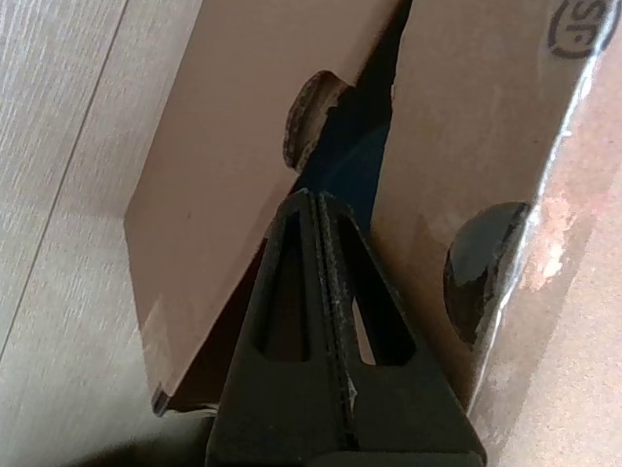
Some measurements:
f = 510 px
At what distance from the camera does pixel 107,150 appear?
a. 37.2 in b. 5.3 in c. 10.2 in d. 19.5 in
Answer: c
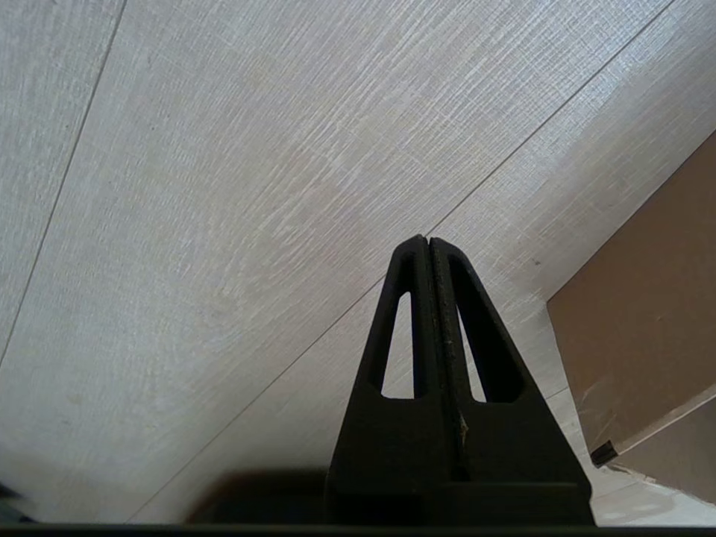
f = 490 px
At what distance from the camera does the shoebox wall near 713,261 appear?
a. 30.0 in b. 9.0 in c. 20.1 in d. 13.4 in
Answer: b
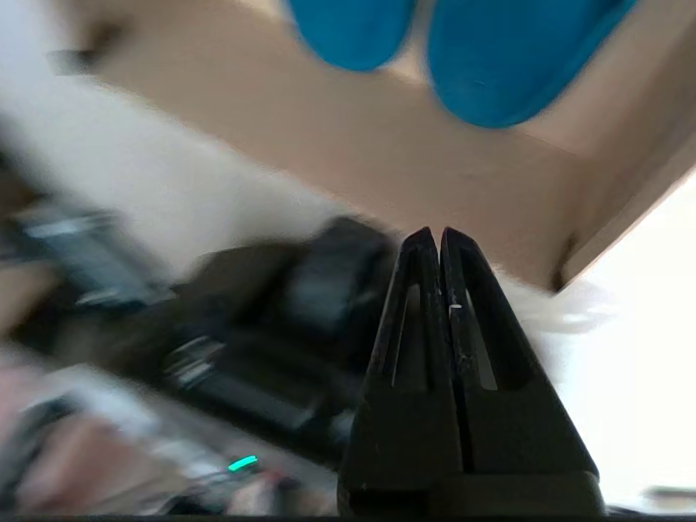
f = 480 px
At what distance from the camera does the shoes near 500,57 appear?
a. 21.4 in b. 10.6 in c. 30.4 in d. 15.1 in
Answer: b
